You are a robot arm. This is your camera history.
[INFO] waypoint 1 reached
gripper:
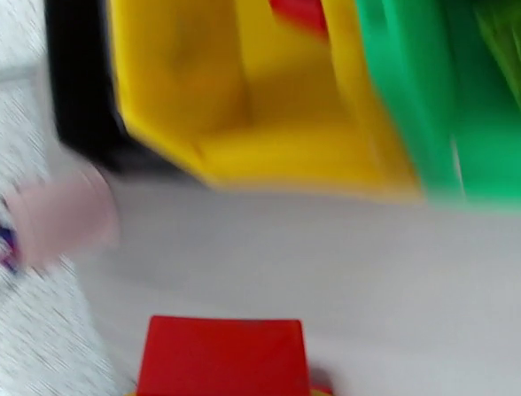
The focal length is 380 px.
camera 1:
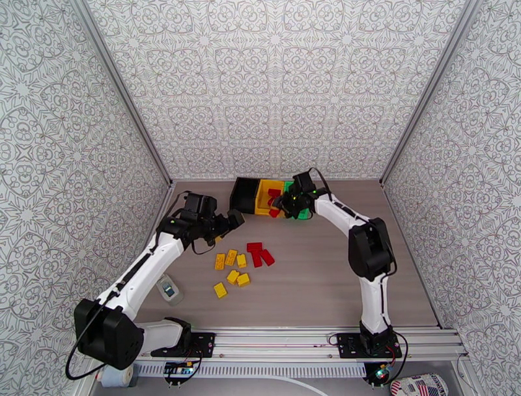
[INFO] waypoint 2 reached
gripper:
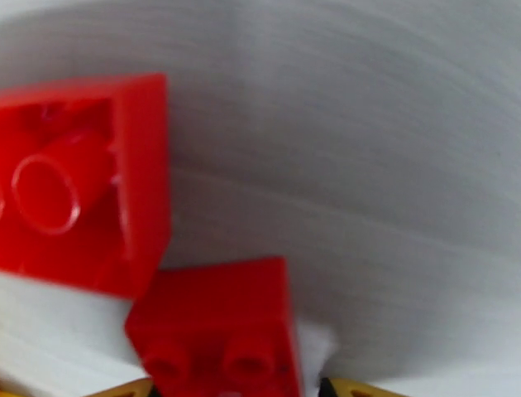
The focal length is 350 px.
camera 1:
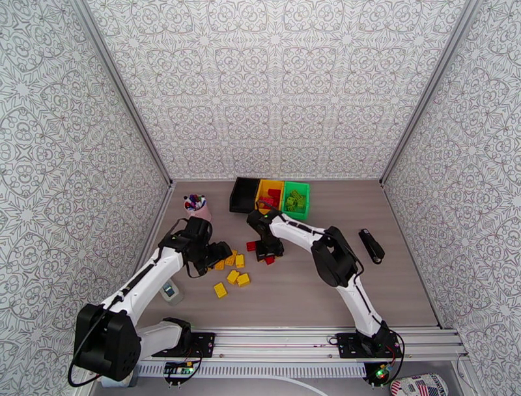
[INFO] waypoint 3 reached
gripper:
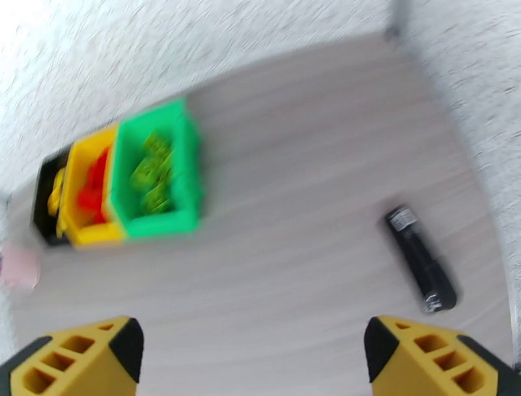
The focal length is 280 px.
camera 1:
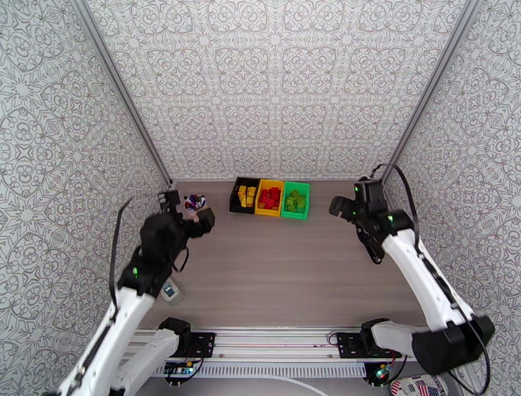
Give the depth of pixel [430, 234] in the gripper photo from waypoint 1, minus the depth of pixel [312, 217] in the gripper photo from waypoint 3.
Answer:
-7.6 inches
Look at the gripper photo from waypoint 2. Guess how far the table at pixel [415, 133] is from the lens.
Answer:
about 2.4 inches
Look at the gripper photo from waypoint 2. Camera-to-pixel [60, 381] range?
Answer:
about 4.0 inches
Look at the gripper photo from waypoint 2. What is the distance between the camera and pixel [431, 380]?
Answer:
about 3.6 inches
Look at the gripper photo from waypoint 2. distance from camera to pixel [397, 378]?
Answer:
about 3.6 inches
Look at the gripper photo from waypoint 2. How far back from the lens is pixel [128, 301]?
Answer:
about 3.2 inches
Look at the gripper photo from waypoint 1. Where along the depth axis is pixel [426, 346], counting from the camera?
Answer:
about 6.7 inches
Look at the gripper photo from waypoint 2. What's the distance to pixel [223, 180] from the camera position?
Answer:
about 2.6 inches
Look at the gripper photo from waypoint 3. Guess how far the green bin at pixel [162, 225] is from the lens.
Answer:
about 14.0 inches
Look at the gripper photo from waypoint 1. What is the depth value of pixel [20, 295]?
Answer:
about 21.3 inches
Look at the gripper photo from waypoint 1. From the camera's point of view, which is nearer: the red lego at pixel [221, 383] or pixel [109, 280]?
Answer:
the red lego at pixel [221, 383]
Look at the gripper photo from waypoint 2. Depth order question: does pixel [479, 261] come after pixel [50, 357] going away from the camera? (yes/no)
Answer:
no
